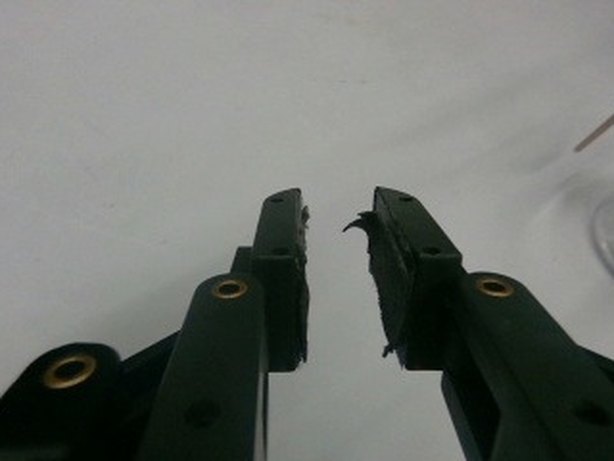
Of pixel (613, 296) and pixel (430, 296), the one farther from the camera is pixel (613, 296).
Measured from the camera, pixel (553, 20) is 37.7 centimeters away.
A straight line from pixel (204, 392) to pixel (233, 187) would be 16.3 centimeters long.
Of the pair pixel (361, 145) and pixel (204, 392), the one farther out is pixel (361, 145).
From where the picture was taken, pixel (252, 68) is about 26.4 centimeters away.
Relative to the camera, pixel (233, 187) sits at a depth of 20.8 centimeters.
